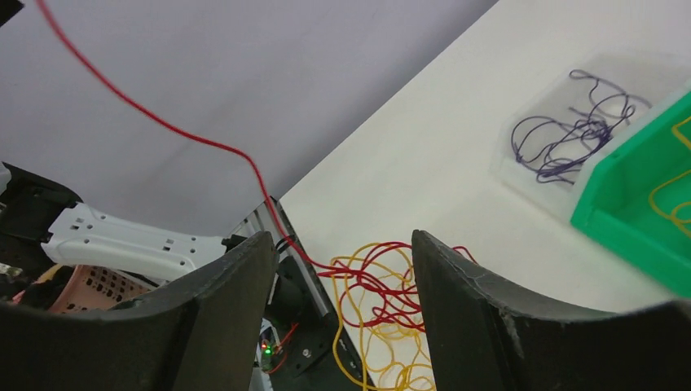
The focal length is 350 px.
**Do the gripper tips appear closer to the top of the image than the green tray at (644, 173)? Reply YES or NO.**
NO

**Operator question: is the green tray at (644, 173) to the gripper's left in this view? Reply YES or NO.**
NO

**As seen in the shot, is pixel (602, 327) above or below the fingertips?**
below

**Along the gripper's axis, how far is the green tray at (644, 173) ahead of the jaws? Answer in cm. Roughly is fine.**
14 centimeters

